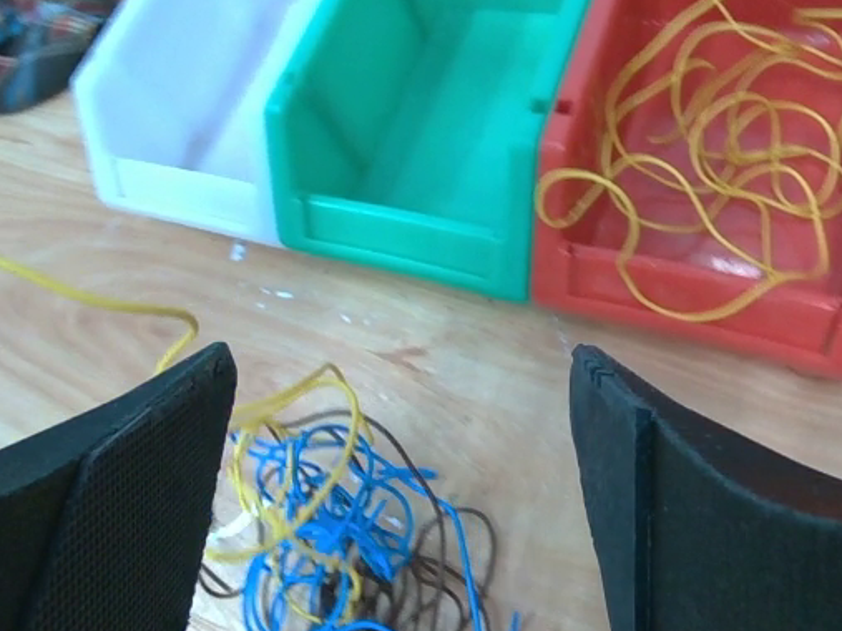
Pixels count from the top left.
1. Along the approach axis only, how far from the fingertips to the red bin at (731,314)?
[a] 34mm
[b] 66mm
b
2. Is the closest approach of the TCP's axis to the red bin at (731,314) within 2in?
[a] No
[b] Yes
a
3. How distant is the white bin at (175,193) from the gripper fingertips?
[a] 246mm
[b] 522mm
a
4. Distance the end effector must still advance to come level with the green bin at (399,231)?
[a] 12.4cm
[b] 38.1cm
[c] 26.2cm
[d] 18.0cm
a
